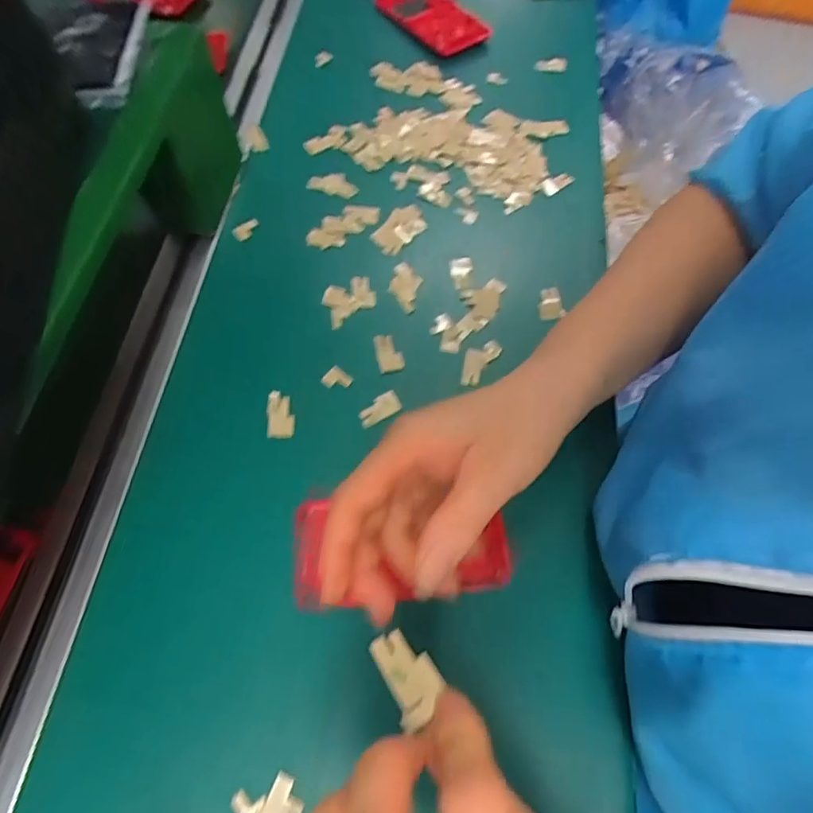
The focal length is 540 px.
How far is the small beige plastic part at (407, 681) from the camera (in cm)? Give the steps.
Edge pixels: (390, 631), (429, 721)
True size ~ 3.6 cm
Size in pixels = sqrt((429 - 390)**2 + (721 - 631)**2) = 98 px
Depth = focal length * true size / size in pixels = 540 * 3.6 / 98 = 19.8 cm
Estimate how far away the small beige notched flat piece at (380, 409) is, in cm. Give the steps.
Edge pixels: (359, 419), (399, 399)
True size ~ 3.0 cm
Size in pixels = sqrt((399 - 359)**2 + (419 - 399)**2) = 45 px
Depth = focal length * true size / size in pixels = 540 * 3.0 / 45 = 36.0 cm
